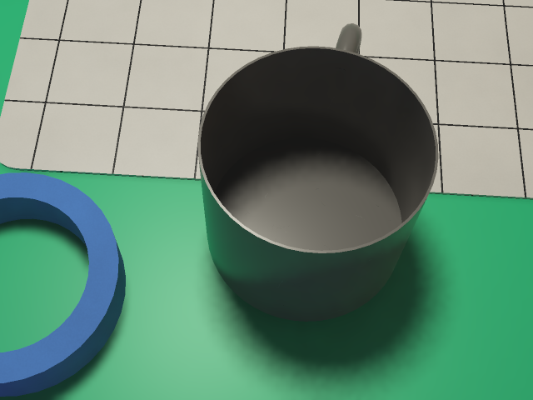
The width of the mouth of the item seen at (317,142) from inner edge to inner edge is 9.6 cm.
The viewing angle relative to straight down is 27°.
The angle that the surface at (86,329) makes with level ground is 0°.
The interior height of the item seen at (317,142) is 7.4 cm.
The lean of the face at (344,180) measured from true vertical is 90°.
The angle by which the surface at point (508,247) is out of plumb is 90°.
